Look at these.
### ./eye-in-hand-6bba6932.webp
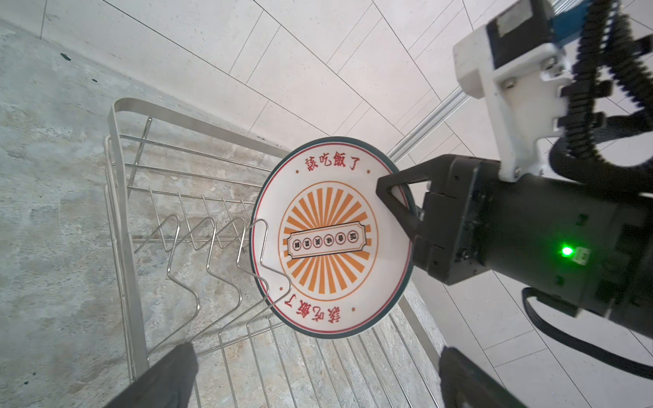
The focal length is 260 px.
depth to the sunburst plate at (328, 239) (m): 0.28
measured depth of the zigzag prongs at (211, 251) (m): 0.29
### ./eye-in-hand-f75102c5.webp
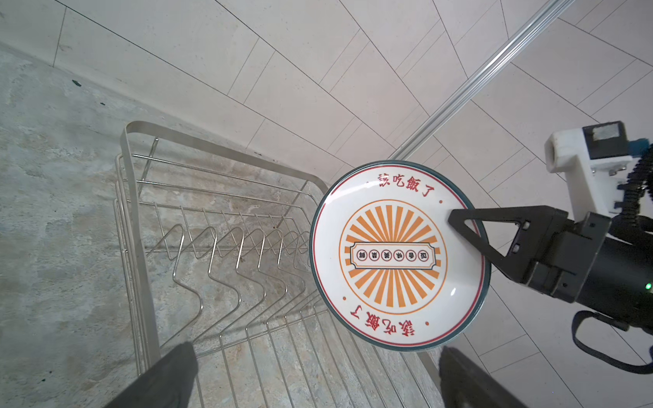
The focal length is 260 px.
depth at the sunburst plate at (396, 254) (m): 0.29
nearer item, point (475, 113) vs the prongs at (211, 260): prongs at (211, 260)
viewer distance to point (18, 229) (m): 0.21
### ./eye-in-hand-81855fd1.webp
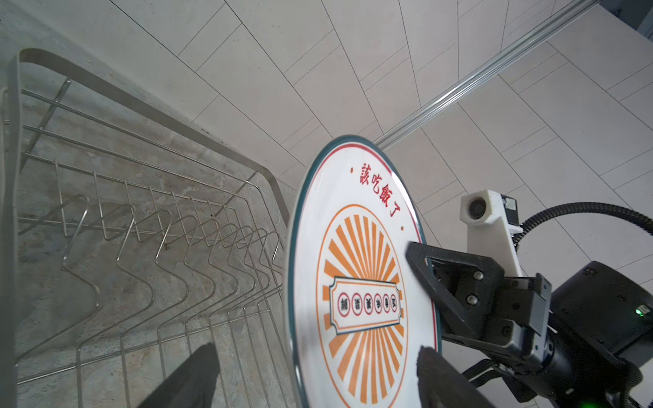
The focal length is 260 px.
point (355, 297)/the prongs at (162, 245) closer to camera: point (355, 297)
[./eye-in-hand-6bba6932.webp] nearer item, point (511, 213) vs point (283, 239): point (511, 213)
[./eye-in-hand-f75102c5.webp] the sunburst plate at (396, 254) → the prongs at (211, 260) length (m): 0.22
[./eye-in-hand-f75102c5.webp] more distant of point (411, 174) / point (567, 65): point (567, 65)
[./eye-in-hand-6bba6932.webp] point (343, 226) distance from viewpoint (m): 0.28
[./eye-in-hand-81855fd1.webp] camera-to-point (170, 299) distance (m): 0.28
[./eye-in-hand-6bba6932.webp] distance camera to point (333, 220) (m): 0.29
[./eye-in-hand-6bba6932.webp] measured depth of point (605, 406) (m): 0.51
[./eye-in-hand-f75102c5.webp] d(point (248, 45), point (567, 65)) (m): 0.75
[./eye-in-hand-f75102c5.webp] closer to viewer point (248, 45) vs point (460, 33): point (248, 45)
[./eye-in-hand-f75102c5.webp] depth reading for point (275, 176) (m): 0.56
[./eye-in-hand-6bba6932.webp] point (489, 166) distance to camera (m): 0.16
